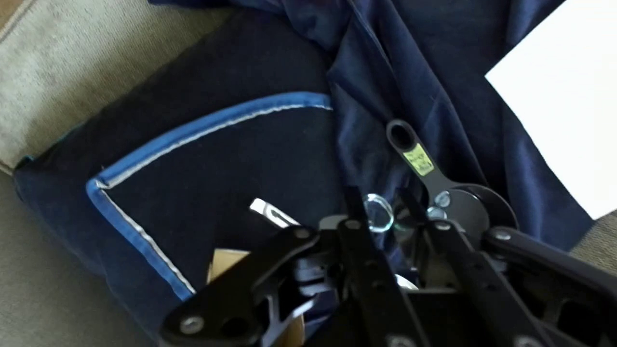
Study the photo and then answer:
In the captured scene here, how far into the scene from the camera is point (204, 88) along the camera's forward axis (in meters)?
0.352

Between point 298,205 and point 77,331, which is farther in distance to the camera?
point 77,331

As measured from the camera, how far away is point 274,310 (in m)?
0.104

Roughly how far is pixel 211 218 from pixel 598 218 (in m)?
0.386

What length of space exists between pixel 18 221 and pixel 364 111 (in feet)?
1.382

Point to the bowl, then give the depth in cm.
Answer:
(467,206), 34.3 cm

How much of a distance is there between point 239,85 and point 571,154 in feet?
1.011

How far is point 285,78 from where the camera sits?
0.351m

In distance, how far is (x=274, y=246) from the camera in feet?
0.371

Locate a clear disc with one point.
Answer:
[380, 212]

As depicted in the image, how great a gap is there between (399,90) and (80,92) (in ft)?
1.211

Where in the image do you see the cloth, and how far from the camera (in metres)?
[462,82], 0.317 metres

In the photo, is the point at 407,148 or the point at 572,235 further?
the point at 572,235

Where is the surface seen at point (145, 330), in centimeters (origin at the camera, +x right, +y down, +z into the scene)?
(-18.7, 17.6, 40.1)

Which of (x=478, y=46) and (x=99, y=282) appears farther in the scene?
(x=99, y=282)

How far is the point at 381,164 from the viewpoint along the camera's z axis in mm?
341

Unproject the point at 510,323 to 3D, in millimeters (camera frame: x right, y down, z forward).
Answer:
(42, 31, 74)

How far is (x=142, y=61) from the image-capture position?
430 millimetres

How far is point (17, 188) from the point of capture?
15.36 inches

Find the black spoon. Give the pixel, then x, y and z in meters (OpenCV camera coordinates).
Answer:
(436, 178), at (0.115, 0.003, 0.325)

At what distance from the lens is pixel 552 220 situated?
0.343 metres
